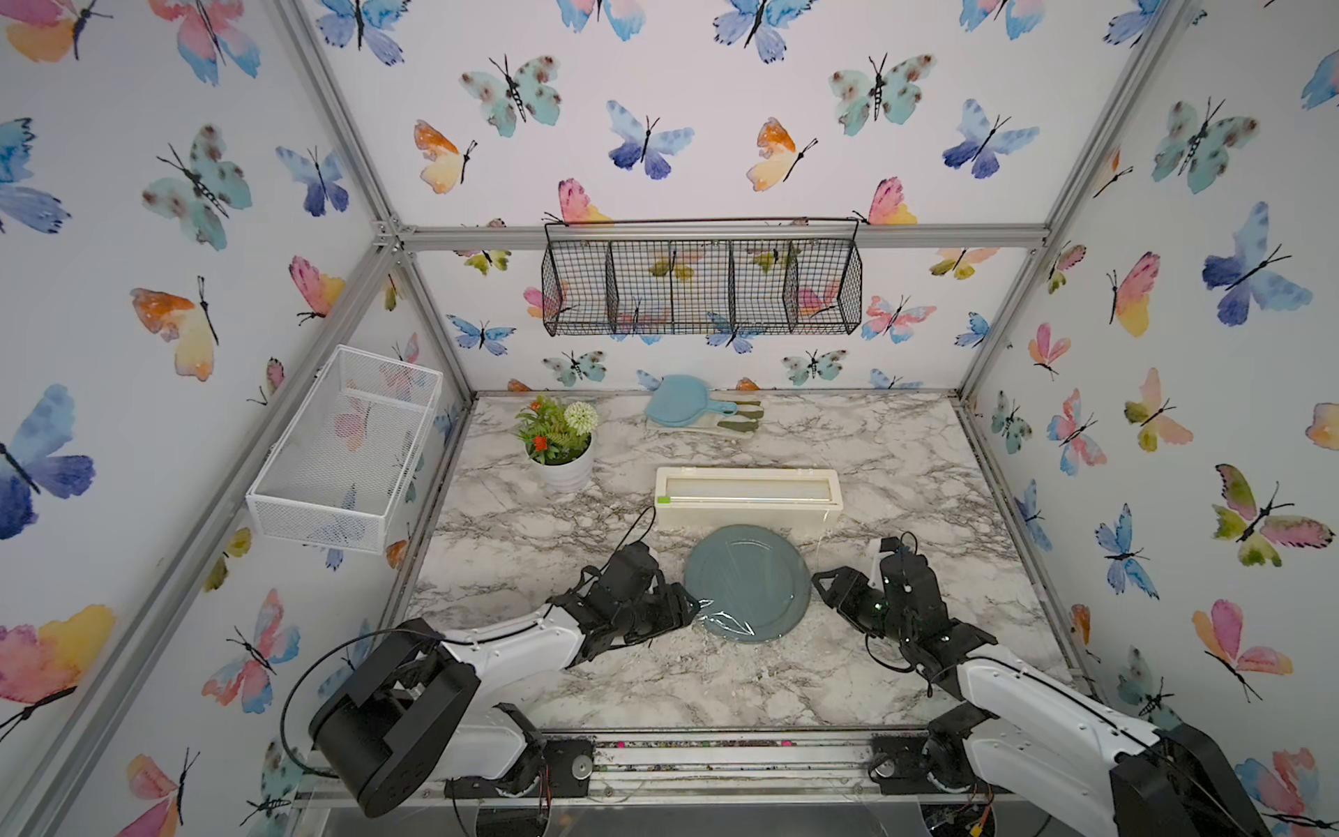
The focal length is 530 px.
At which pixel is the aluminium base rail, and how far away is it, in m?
(681, 766), 0.767 m
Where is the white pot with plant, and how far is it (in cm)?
(558, 441), 94.9 cm
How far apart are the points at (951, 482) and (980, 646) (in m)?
0.529
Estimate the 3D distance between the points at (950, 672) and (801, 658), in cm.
28.4
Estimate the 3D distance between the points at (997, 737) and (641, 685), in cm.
49.0
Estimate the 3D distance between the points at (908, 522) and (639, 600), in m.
0.577
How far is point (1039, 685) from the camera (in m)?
0.535
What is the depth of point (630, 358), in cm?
120.1
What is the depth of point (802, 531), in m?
1.004
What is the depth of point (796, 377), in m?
1.249
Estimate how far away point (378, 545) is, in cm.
67.7
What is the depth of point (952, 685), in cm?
61.6
